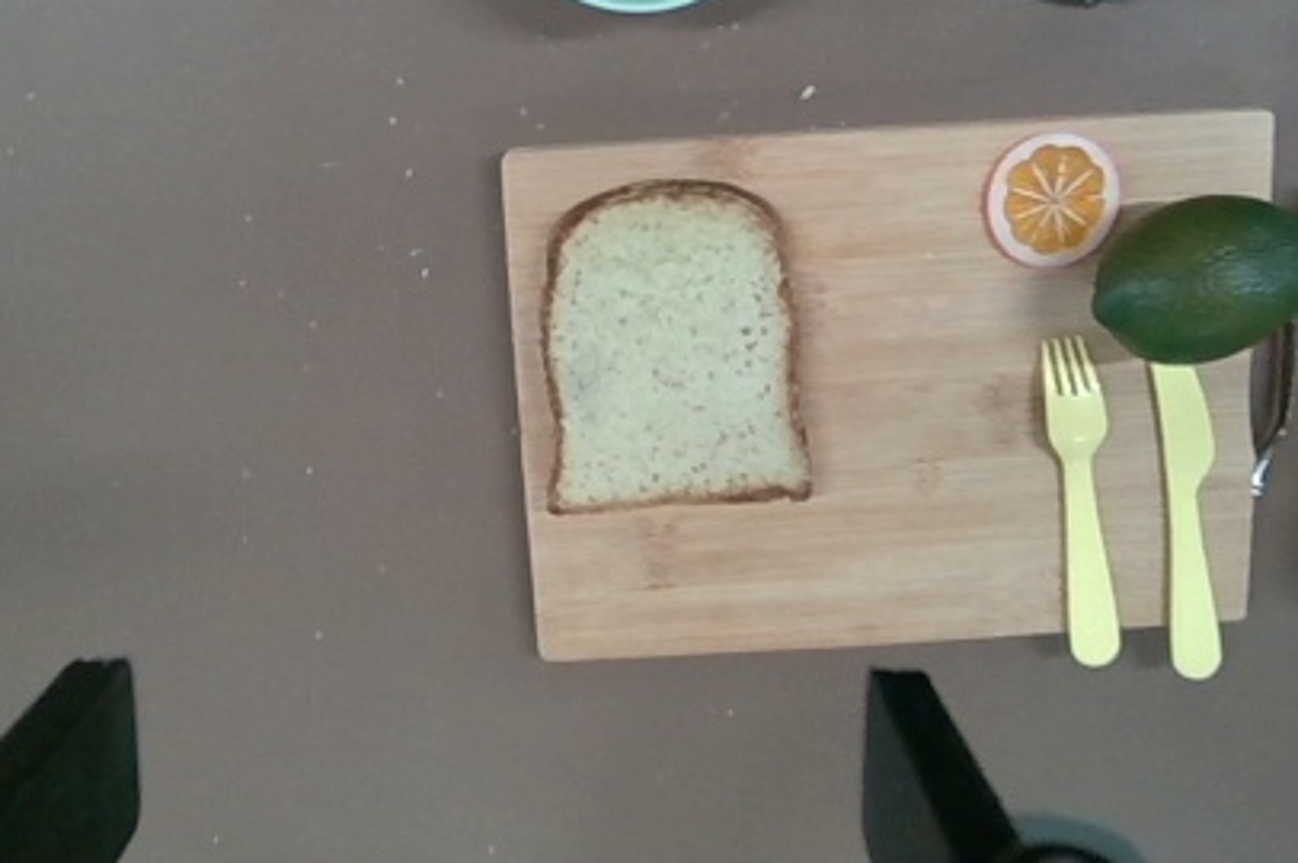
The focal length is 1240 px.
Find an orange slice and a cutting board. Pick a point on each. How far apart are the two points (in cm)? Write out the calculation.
Orange slice: pixel (1050, 196), depth: about 52.3 cm
Cutting board: pixel (922, 538), depth: about 56.0 cm
Offset in the image plane: about 16.0 cm
Depth offset = 56.0 - 52.3 = 3.7 cm
Straight-line distance = sqrt(offset in the image plane^2 + depth offset^2) = sqrt(16.0^2 + 3.7^2) = 16.4 cm
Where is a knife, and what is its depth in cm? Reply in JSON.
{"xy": [1178, 394], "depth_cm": 54.1}
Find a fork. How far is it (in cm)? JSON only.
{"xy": [1079, 420], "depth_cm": 53.6}
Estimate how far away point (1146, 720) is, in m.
0.59
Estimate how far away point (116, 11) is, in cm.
52.8
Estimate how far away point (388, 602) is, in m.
0.58
